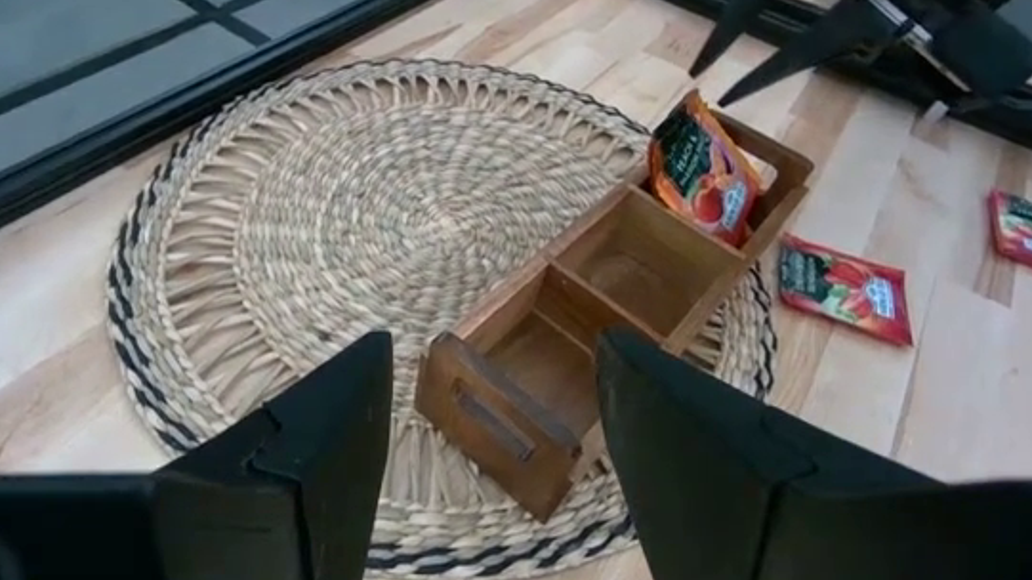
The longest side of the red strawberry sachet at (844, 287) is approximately 75 millimeters.
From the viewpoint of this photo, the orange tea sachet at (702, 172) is 339 millimeters away.
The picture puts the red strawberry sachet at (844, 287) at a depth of 374 millimeters.
